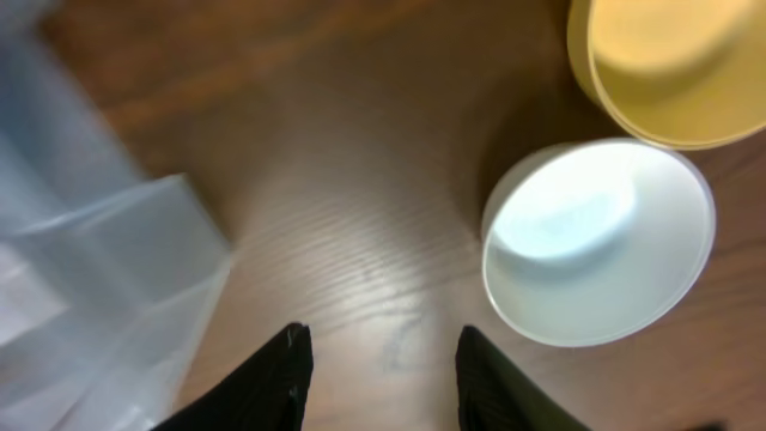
Q: to point at the yellow cup how must the gripper move in left right and up down
A: right by 15.5 centimetres; up by 6.3 centimetres
Q: Looking at the gripper, is the white bowl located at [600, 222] off to its left or its right?
A: right
Q: The white bowl: how far in front of the fingers, along the direction the hand points?
A: about 14.9 centimetres
Q: Forward gap along the gripper's axis between gripper tips and the yellow cup?
A: about 15.3 centimetres
